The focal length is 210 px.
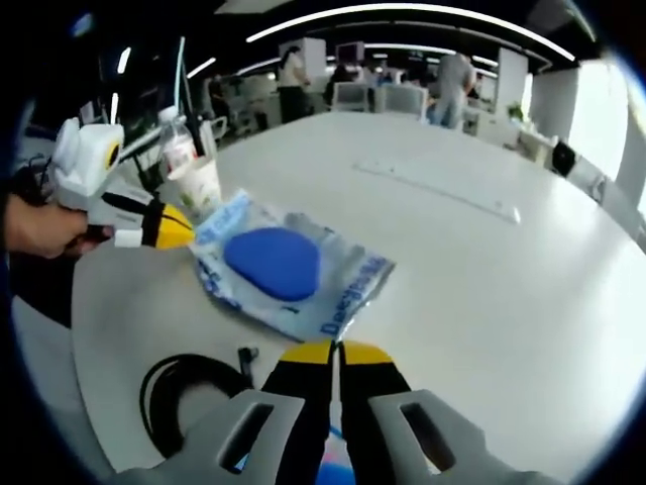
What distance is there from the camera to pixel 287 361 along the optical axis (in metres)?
0.08

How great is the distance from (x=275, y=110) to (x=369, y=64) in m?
2.02

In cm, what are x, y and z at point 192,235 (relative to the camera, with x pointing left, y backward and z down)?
(15.3, -19.7, -1.1)

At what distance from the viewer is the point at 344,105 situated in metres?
2.24

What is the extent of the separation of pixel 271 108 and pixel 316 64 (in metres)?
1.66

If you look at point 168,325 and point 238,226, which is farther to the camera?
point 238,226

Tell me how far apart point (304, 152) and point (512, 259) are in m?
0.43

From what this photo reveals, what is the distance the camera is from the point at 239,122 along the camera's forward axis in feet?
11.68

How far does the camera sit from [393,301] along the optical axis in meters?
0.17

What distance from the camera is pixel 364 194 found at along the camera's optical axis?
0.963 feet

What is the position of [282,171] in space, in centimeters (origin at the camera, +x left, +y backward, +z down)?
(9.3, -37.1, -13.8)

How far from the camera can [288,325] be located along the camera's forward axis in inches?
6.01

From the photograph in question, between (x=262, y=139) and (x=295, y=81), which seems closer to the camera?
(x=262, y=139)

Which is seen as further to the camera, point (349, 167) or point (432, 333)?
point (349, 167)

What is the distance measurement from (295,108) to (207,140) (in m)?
1.95

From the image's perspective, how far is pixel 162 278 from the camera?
0.643ft

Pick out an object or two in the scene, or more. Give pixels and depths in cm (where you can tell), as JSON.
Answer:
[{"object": "clear plastic bottle", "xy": [177, 141]}, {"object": "light-blue plastic bag", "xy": [348, 293], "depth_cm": 16.7}, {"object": "white paper cup", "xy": [199, 184], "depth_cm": 22.6}, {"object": "coiled black cable", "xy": [192, 394]}, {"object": "long white strip", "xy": [434, 187], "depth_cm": 30.7}]

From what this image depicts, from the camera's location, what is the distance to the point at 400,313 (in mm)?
163
